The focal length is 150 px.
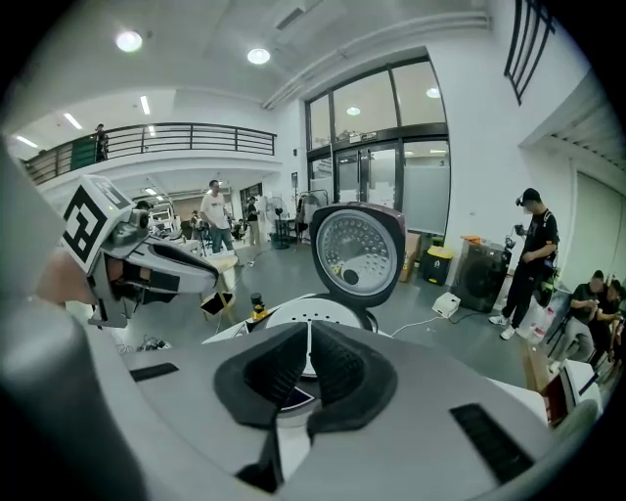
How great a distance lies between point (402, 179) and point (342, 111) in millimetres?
2303

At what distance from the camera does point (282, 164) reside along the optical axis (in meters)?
4.280

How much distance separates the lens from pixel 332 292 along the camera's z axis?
44.6 cm

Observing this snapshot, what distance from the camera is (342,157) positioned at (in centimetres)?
317.8

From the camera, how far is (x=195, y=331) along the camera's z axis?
4.022ft

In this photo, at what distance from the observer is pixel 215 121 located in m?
2.697

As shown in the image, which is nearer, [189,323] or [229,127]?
[189,323]

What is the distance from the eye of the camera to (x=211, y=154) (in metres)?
2.574

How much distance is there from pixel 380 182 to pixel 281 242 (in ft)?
10.027

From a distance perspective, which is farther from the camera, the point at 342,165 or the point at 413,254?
the point at 342,165

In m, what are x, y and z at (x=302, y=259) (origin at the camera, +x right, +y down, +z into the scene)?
(-0.168, 0.275, 3.216)

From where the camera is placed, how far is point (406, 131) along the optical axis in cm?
205.2

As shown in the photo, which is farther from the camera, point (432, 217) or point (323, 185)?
point (323, 185)

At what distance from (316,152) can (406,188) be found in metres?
2.506

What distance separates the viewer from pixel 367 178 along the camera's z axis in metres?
2.930

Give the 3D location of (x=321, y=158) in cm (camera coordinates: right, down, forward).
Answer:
(29.4, -239.8, 361.1)

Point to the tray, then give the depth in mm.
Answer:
(318, 314), 411 mm

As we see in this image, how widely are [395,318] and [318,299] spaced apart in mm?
1533
